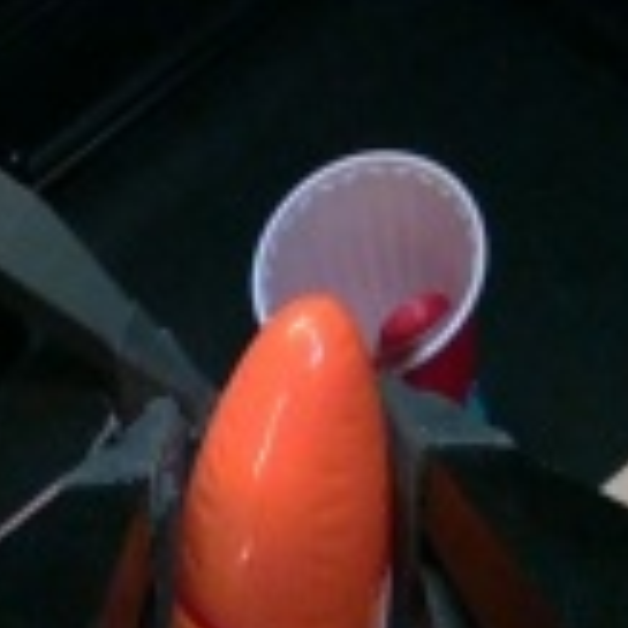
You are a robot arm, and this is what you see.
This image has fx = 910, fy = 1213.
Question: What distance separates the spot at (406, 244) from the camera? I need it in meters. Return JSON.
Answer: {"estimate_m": 0.443}

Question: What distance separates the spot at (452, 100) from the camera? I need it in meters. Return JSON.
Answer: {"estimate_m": 0.607}

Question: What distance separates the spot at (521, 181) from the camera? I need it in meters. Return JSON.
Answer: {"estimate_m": 0.553}

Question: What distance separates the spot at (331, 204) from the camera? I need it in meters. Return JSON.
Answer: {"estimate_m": 0.439}

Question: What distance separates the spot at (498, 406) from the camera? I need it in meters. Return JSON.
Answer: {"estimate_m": 0.468}

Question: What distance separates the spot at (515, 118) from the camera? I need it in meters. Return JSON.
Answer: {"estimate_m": 0.586}

